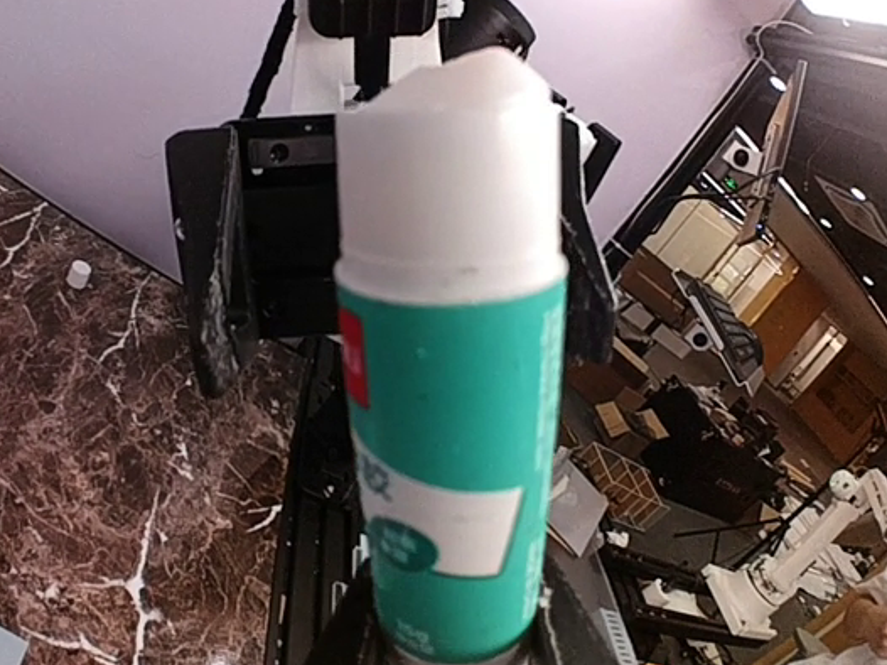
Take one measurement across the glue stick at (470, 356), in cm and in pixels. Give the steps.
Physical size ≈ 2.1 cm
Opposite edges: (344, 356), (560, 356)
Apparent size = 560 − 344 = 216 px
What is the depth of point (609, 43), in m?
0.685
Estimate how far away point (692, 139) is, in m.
0.748
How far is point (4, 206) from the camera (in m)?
0.554
